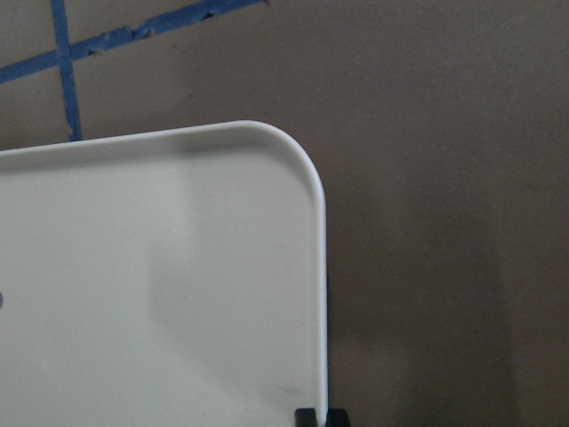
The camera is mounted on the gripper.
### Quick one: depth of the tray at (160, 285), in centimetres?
20.1 centimetres

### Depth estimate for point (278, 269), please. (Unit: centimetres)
18.7 centimetres

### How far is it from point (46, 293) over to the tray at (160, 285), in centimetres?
7.0 centimetres

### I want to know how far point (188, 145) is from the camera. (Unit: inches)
7.9 inches

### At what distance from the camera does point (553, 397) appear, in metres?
0.171 metres

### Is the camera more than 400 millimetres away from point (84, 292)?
No

